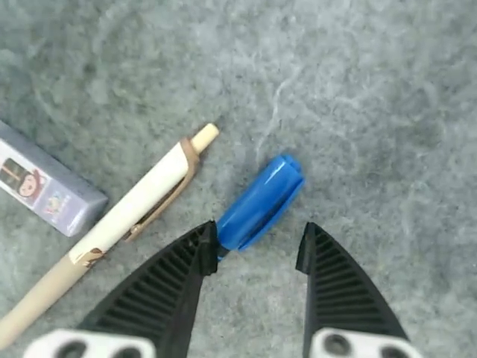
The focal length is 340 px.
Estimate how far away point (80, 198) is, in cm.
13.1
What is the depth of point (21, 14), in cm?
14.4
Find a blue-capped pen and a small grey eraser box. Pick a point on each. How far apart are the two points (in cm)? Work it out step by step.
Blue-capped pen: pixel (261, 201), depth ≈ 12.2 cm
Small grey eraser box: pixel (44, 190), depth ≈ 13.1 cm
Gap in the image plane ≈ 8.4 cm
Depth gap = 13.1 - 12.2 = 0.9 cm
Straight-line distance = √(gap in the image plane² + depth gap²) = √(8.4² + 0.9²) = 8.4 cm
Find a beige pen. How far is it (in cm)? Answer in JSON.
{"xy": [133, 215], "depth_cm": 13.1}
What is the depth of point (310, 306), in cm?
9.1
